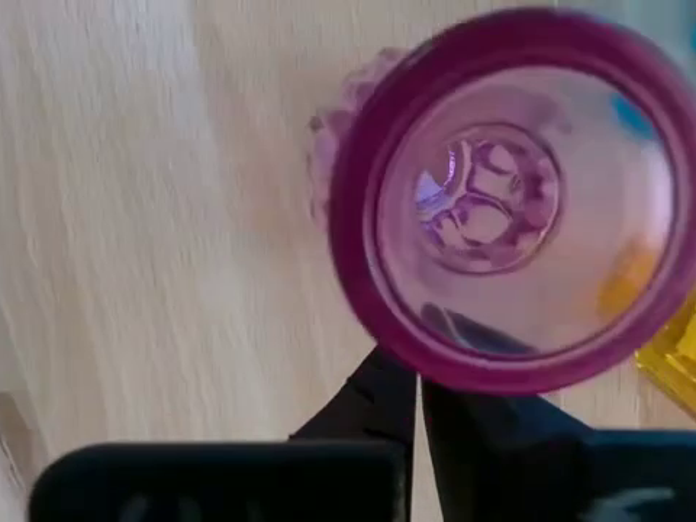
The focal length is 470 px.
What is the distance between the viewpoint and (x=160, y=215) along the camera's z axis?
6.35 inches

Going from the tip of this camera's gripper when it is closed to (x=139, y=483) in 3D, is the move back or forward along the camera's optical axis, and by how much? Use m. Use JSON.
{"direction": "back", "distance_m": 0.072}

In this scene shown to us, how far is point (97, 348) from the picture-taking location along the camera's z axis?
0.174 metres

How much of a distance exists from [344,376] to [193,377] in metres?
0.056

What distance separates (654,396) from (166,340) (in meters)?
0.221

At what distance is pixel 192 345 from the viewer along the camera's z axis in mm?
173

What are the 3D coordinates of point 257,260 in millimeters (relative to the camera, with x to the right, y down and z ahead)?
(-31, 0, 164)

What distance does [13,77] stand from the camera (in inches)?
5.96

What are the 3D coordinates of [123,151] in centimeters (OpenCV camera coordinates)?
(-7.3, -3.6, 15.6)

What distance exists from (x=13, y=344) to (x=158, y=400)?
0.181 ft

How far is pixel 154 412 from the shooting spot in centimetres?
18.0

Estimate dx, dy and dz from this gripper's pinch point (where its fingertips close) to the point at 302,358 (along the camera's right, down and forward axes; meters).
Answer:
(-0.033, 0.017, 0.064)

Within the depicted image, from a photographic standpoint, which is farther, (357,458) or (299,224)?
(299,224)

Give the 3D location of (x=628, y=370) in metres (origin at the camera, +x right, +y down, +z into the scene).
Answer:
(0.133, 0.052, 0.215)

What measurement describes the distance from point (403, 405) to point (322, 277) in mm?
99

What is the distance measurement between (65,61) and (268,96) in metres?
0.064

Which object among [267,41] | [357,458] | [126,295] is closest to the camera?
[357,458]

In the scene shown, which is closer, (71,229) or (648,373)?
(71,229)

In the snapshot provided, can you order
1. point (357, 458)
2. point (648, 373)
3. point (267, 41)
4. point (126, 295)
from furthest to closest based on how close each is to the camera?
1. point (648, 373)
2. point (126, 295)
3. point (267, 41)
4. point (357, 458)

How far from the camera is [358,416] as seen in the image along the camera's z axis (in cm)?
6.3

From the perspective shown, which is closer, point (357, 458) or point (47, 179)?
point (357, 458)

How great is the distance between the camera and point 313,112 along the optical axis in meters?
0.151

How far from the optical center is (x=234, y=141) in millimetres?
154

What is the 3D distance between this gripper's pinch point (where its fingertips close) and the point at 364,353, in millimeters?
65

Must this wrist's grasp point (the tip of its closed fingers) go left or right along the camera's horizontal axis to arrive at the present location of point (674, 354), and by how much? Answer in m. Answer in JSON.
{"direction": "right", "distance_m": 0.114}

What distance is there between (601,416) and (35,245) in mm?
251

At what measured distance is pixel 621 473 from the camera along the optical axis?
34mm
